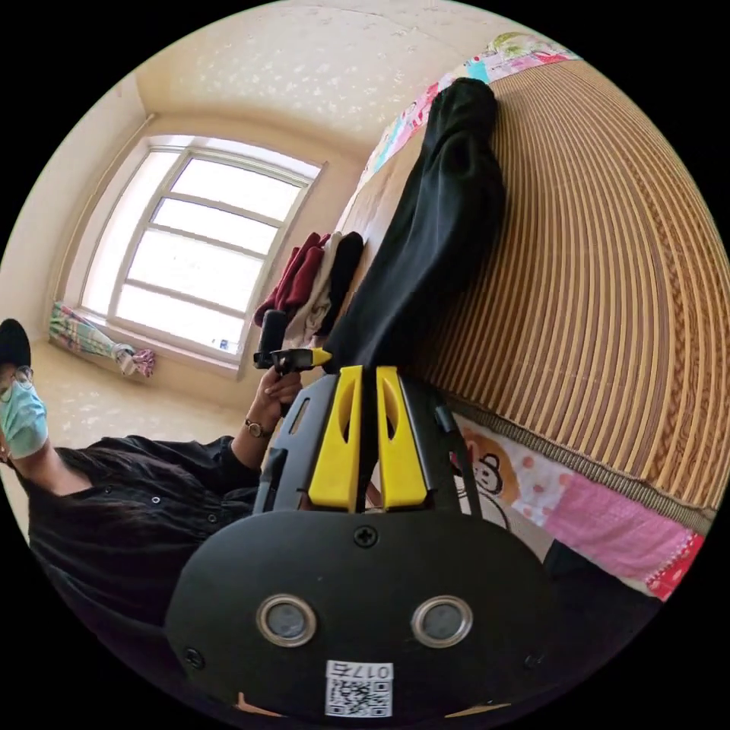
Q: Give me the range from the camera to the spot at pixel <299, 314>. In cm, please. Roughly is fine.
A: 50 cm
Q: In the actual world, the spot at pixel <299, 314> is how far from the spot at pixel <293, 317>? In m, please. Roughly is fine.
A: 0.02 m
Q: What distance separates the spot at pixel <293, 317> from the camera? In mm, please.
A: 503 mm
